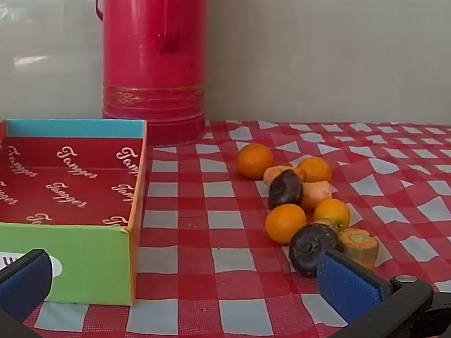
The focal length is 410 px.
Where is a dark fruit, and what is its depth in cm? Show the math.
Location: (314, 240)
Edge pixels: (293, 267), (331, 227)
Size in pixels = √((331 − 293)² + (267 − 227)²) = 55 px
True size ≈ 3.8 cm
Depth = focal length × true size / size in pixels = 410 × 3.8 / 55 = 28.3 cm
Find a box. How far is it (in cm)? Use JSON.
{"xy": [58, 186], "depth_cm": 39.8}
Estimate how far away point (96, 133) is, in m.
0.439
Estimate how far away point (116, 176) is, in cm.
42.6
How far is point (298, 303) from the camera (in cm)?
24.2
